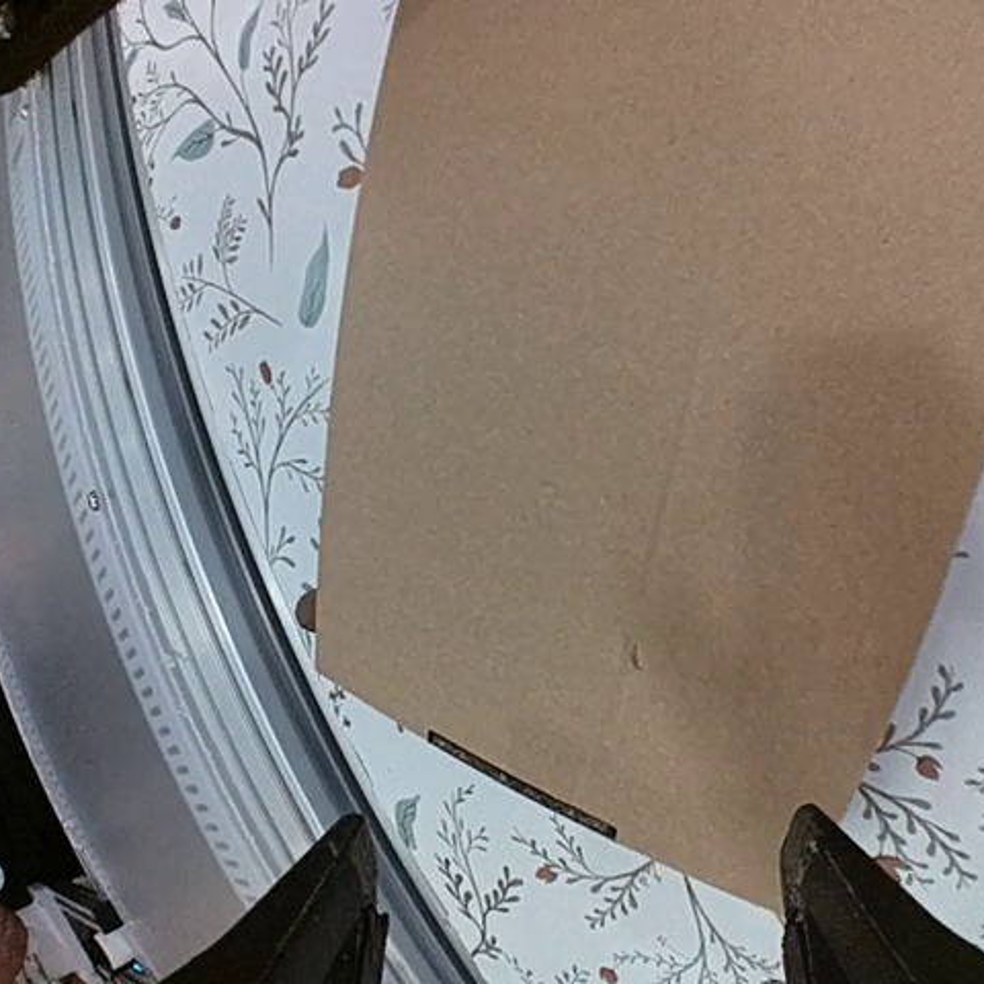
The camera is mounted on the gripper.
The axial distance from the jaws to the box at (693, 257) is 49 millimeters.
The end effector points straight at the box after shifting 18 millimeters right and 76 millimeters up.
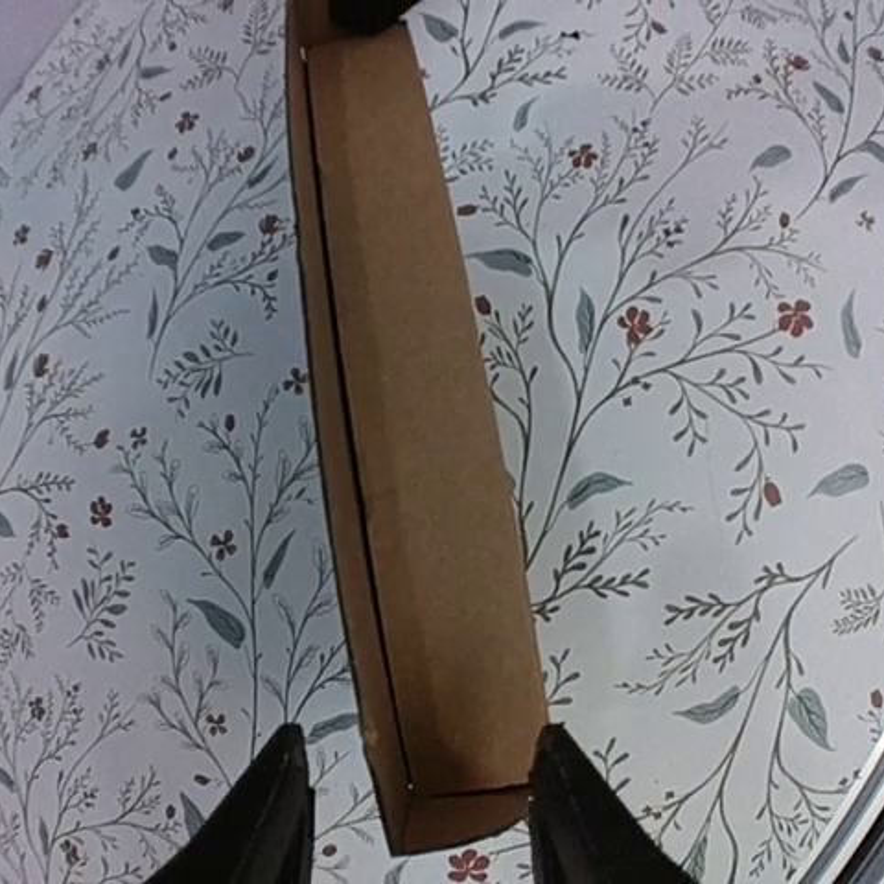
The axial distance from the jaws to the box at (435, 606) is 34 millimeters.
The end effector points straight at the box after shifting 3 millimeters right and 4 millimeters up.
